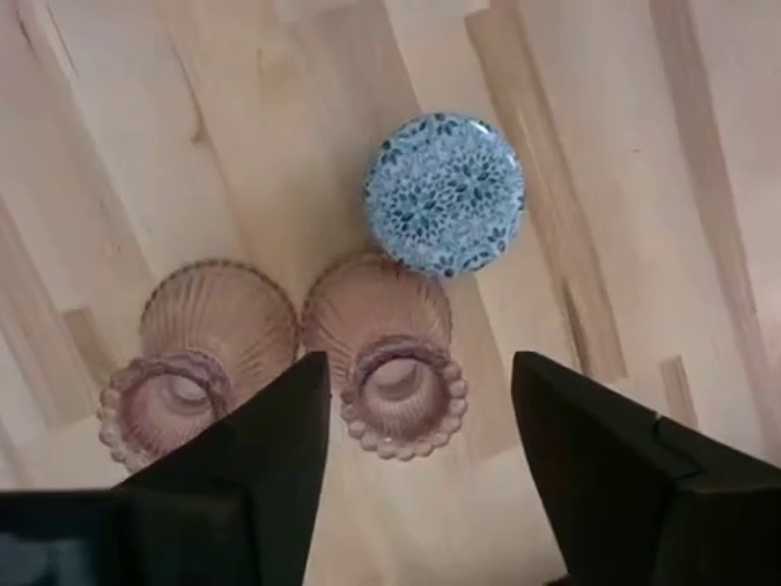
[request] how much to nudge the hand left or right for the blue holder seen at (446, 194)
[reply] Probably 0.013 metres to the right.
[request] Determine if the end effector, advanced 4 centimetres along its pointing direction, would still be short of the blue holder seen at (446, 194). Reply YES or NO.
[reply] YES
